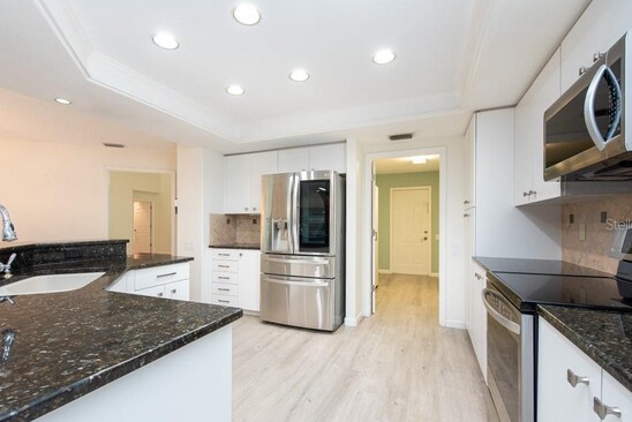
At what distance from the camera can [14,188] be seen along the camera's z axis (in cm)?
413

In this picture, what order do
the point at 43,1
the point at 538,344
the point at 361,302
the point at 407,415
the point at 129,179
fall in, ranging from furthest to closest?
the point at 129,179, the point at 361,302, the point at 407,415, the point at 43,1, the point at 538,344

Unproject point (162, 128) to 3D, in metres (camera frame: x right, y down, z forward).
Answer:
(-1.59, -0.85, 3.13)

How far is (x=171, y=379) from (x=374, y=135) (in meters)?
3.08

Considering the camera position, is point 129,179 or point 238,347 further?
point 129,179

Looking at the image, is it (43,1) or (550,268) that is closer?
(43,1)

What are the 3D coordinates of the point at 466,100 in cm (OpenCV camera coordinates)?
(119, -87, 253)

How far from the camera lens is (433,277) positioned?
656cm

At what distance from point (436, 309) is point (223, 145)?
3542 mm

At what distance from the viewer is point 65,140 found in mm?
4153

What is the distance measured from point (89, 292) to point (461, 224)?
3.43m

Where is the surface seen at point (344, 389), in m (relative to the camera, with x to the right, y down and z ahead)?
(0.20, 1.29, 2.16)

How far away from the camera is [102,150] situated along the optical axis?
456cm

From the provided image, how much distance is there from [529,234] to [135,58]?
3.24 metres

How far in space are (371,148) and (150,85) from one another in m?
2.48

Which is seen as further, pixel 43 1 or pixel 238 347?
pixel 238 347

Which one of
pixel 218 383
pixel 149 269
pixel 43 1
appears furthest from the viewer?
pixel 149 269

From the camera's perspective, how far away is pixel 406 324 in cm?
356

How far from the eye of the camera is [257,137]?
11.9 feet

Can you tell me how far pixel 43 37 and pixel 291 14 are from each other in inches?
52.8

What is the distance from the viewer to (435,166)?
20.6ft

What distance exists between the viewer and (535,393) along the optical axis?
1212 millimetres

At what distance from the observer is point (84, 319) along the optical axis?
0.92 metres
